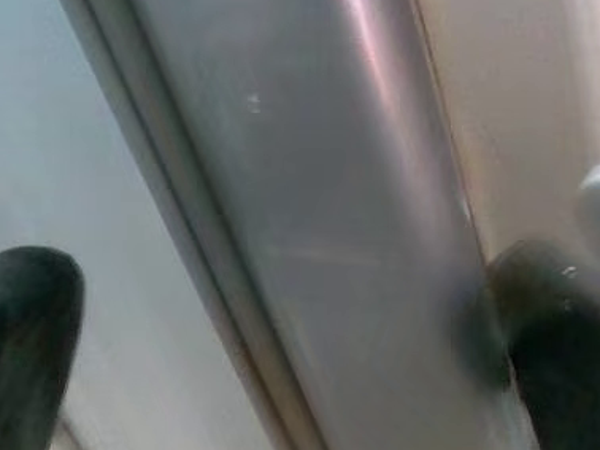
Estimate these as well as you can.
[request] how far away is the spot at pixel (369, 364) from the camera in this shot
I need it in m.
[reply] Approximately 0.101 metres.
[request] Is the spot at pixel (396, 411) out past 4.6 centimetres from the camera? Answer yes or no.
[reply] Yes.
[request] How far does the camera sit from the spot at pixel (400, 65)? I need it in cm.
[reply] Approximately 8.4 centimetres.
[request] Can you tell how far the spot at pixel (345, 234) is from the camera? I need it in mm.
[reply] Approximately 93 millimetres.
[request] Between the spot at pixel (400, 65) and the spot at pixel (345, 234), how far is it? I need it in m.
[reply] Approximately 0.024 metres.
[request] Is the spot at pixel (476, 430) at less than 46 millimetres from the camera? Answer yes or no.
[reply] No.
